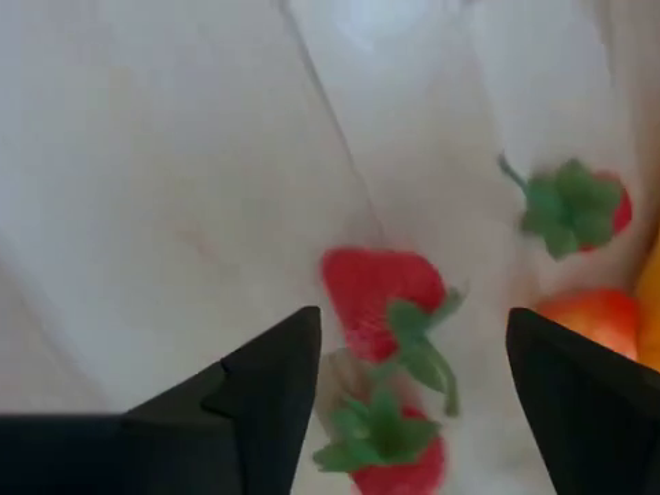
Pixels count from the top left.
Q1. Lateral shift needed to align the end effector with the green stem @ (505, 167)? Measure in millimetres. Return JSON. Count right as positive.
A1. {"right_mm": 29}

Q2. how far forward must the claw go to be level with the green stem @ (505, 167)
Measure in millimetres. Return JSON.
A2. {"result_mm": 40}

